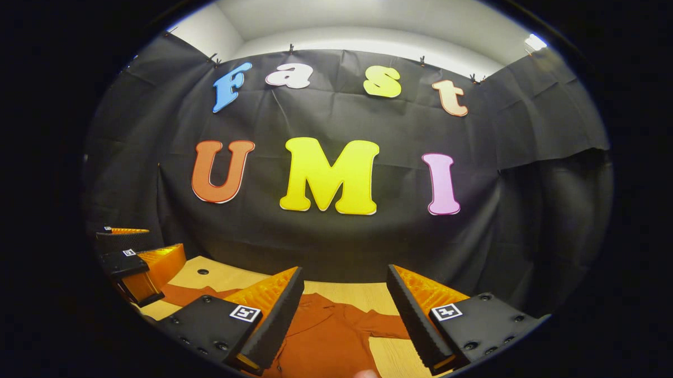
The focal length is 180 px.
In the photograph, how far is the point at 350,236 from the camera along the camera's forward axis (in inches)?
25.09

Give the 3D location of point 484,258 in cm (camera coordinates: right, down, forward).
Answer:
(79.7, 43.5, 65.7)

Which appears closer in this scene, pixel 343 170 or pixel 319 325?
pixel 319 325

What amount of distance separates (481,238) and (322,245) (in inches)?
31.26

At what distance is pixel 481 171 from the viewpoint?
0.69 meters

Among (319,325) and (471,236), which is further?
(471,236)

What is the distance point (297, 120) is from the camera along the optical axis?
0.69 m

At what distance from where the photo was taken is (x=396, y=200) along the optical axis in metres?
0.65

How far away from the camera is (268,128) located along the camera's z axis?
0.66m

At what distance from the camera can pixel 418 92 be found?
74.7 centimetres

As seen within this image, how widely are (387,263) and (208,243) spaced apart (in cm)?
78.9

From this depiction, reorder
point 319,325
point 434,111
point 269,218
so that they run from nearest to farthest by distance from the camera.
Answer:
point 319,325, point 269,218, point 434,111

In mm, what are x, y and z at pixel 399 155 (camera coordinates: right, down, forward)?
(256, -155, 685)

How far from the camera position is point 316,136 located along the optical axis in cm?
68.4

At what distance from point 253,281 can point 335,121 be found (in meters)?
0.81

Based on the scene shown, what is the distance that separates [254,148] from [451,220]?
89.6 centimetres

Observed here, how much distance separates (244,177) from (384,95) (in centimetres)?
74.9

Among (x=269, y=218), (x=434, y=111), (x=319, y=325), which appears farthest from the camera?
(x=434, y=111)

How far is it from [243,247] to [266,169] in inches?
14.76

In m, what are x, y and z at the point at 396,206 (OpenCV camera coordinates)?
(0.226, 0.074, 0.648)

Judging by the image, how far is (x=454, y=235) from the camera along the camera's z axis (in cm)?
66.1

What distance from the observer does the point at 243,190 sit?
2.078 ft
